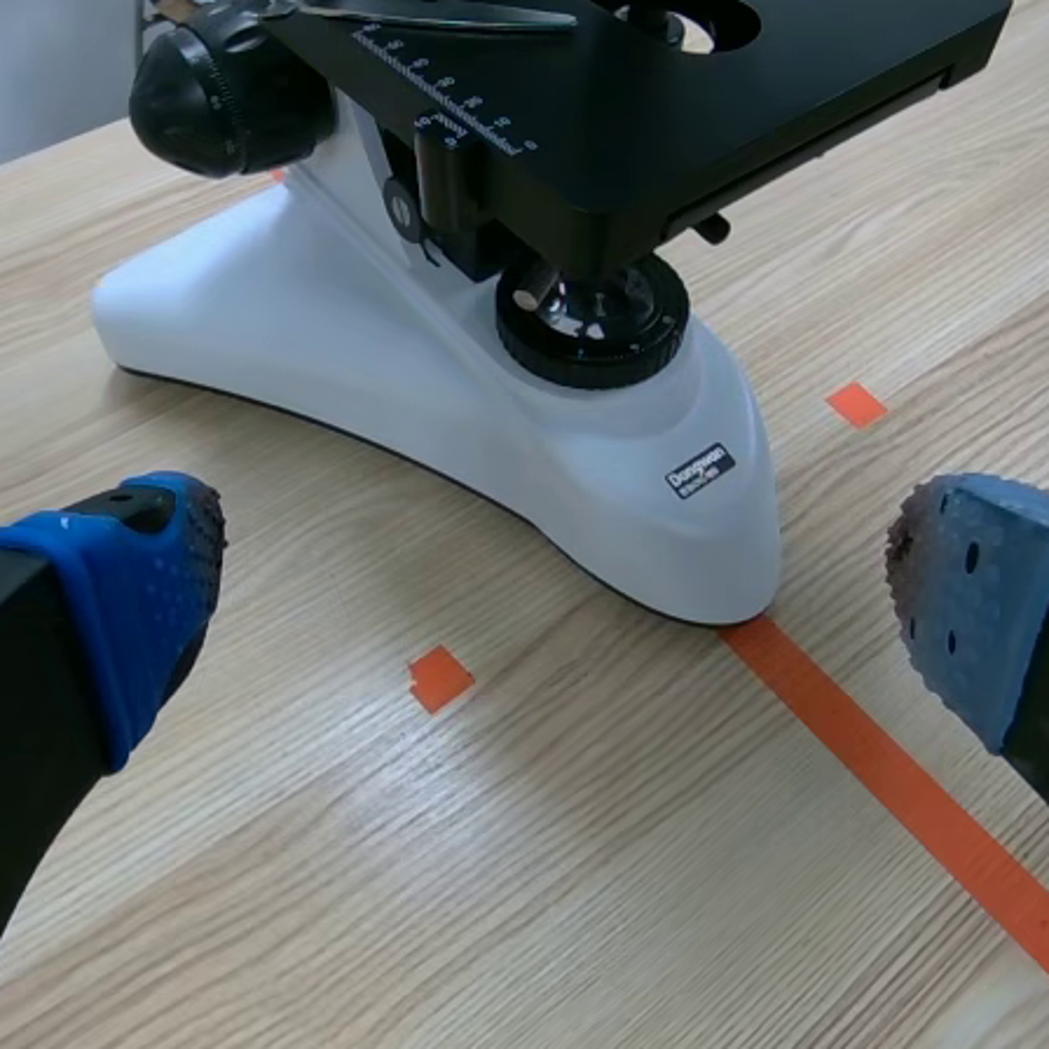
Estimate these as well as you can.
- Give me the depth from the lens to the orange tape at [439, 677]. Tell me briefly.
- Depth: 32.1 centimetres.
